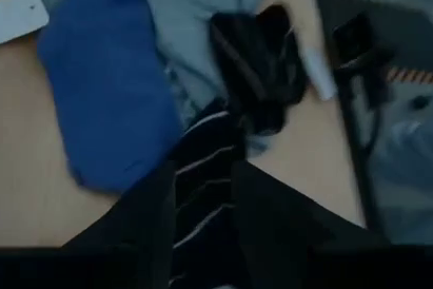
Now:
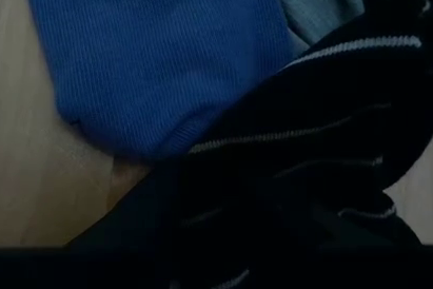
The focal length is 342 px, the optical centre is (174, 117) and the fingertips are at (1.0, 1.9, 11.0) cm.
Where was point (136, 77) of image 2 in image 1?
[109, 147]
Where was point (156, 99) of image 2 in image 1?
[118, 157]
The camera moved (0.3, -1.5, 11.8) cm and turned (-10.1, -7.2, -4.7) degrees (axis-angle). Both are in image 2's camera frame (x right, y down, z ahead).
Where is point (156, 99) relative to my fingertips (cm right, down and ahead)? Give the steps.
Match in image 1: (118, 157)
Lens distortion: too large to triangulate
Depth ~ 10.5 cm
Right of the camera = (x - centre x) * depth / focal length = (156 - 174) * 10.5 / 342 = -0.6 cm
Down from the camera = (y - centre y) * depth / focal length = (99 - 117) * 10.5 / 342 = -0.6 cm
From the fingertips = (right, down, depth) - fingertips = (-0.6, -0.6, 10.5) - (1.0, 1.9, 11.0) = (-1.6, -2.5, -0.5) cm
Between the fingers? no
